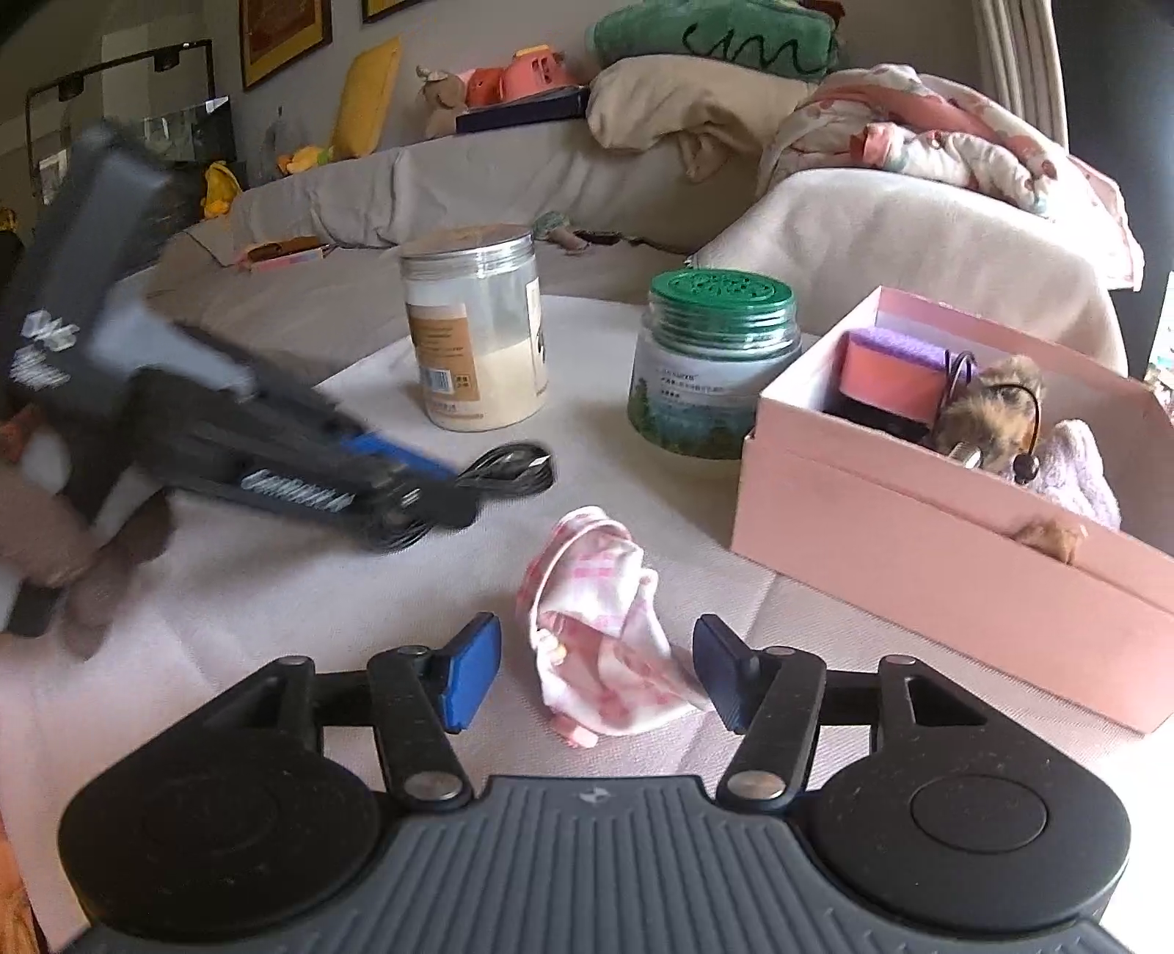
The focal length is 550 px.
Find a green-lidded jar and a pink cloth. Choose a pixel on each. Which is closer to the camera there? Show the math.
Green-lidded jar: pixel (719, 332), depth ≈ 21.2 cm
Pink cloth: pixel (613, 674), depth ≈ 13.1 cm
Comparison: 13.1 < 21.2
Closer to the camera: pink cloth
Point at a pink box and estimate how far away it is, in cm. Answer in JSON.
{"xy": [853, 511], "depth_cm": 16.6}
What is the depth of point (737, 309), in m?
0.21
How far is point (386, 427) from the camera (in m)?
0.31
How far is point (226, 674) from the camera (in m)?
0.17
